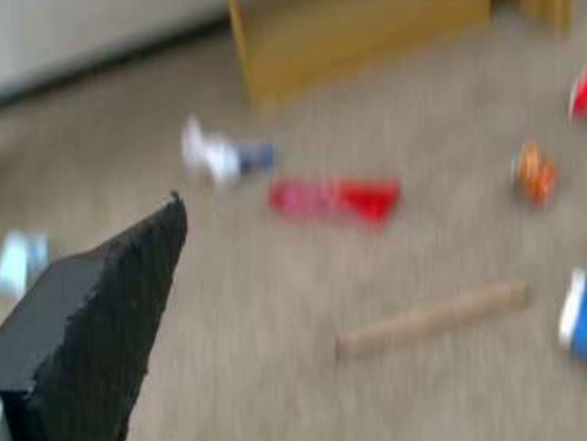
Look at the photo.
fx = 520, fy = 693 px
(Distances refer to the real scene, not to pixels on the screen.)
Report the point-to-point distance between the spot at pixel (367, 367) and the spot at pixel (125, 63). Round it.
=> Approx. 122 cm
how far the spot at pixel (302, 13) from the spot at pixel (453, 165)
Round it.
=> Approx. 58 cm
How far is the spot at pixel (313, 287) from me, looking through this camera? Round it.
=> Approx. 75 cm
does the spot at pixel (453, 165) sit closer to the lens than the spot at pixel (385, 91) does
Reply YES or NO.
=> YES
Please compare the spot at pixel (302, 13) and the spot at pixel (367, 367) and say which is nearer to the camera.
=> The spot at pixel (367, 367)
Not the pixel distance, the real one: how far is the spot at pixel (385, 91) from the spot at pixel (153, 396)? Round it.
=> Approx. 65 cm
